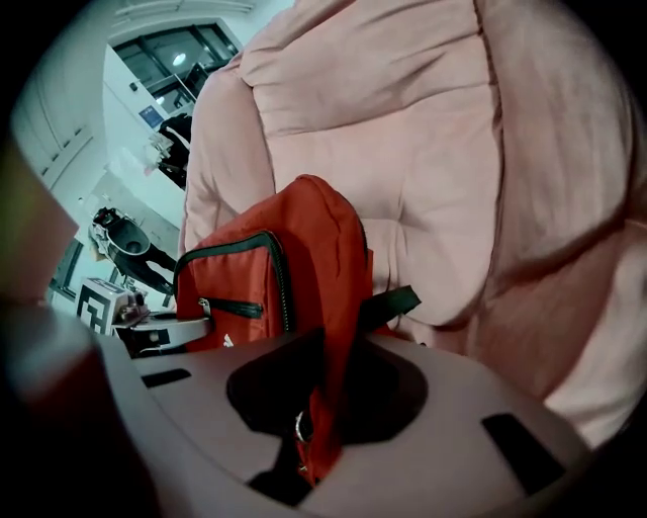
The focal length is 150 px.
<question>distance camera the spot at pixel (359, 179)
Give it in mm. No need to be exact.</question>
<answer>200 mm</answer>
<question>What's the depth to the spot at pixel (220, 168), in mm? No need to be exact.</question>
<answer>228 mm</answer>
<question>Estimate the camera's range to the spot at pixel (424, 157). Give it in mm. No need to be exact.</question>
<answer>134 mm</answer>
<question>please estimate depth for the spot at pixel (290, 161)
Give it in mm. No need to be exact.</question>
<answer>232 mm</answer>
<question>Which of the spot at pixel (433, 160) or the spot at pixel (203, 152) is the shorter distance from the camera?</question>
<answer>the spot at pixel (433, 160)</answer>
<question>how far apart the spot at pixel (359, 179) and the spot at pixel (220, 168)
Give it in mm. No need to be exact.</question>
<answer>250 mm</answer>
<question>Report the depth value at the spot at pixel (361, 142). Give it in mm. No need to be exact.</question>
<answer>172 mm</answer>
